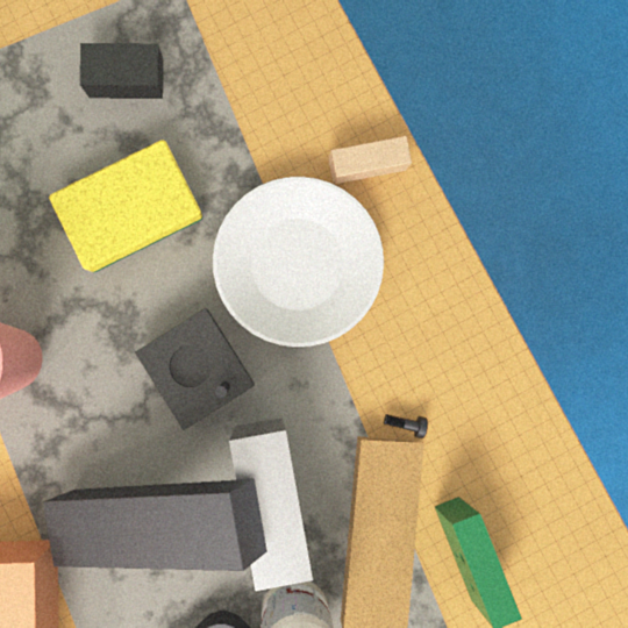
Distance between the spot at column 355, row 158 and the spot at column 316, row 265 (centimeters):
9.7 cm
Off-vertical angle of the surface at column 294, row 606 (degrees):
0 deg
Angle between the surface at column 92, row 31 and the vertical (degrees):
90 deg
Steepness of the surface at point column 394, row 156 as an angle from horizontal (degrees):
0 deg
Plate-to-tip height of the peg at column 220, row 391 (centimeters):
5.2 cm
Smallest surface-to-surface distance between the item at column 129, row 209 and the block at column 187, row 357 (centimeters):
7.4 cm
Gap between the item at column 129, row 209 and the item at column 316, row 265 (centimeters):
2.1 cm
